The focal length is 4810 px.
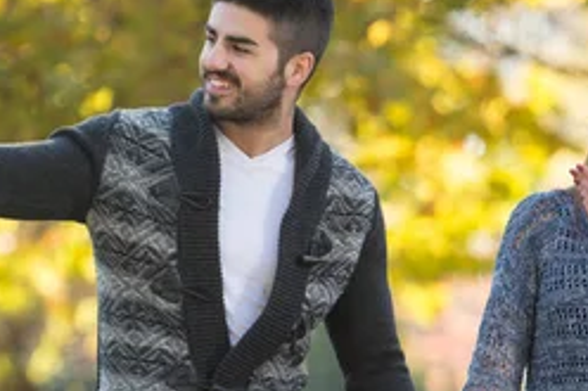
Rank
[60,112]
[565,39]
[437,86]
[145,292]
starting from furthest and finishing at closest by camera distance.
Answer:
[565,39]
[437,86]
[60,112]
[145,292]

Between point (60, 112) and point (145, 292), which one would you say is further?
point (60, 112)

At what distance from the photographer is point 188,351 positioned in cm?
931

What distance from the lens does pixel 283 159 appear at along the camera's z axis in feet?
32.1

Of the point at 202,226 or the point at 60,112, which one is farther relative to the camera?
the point at 60,112

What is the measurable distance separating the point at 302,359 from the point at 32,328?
21.8m

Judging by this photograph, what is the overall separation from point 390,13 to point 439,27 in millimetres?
791

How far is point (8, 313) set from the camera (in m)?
28.1

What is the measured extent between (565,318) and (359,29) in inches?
439

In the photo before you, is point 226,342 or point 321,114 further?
point 321,114

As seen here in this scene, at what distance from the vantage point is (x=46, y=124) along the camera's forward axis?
63.0 feet

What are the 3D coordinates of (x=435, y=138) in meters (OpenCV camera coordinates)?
(0.68, -0.28, 23.35)

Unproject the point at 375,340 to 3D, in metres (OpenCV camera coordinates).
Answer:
(0.17, 0.30, 10.09)

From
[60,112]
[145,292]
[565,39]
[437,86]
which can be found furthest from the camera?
[565,39]

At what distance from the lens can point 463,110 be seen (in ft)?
76.6

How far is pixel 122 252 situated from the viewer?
9.41 m

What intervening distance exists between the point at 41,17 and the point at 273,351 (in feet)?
38.0

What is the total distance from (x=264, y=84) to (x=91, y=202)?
43 cm

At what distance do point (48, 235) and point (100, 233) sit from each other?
1684 cm

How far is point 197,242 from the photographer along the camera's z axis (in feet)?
30.8

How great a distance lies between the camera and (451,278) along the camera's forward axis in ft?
81.0

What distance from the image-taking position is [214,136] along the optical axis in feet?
31.6

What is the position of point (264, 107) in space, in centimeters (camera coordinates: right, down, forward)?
(-6, -17, 957)
